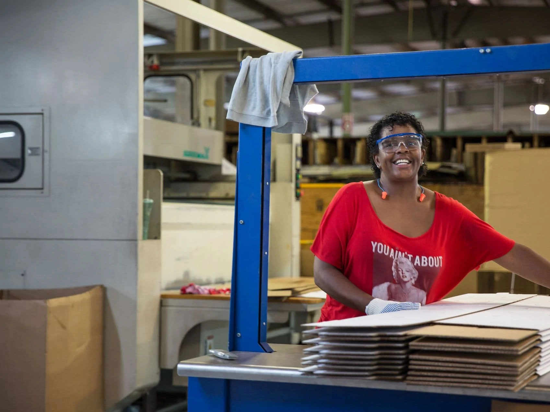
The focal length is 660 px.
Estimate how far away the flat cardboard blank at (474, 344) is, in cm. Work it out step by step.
Edge pixels: (409, 347), (537, 344)
True size ~ 31.9 cm
Size in the image = sqrt((537 - 409)**2 + (347 - 344)**2) = 128 px
Depth = focal length * true size / size in the image = 660 * 31.9 / 128 = 164.5 cm
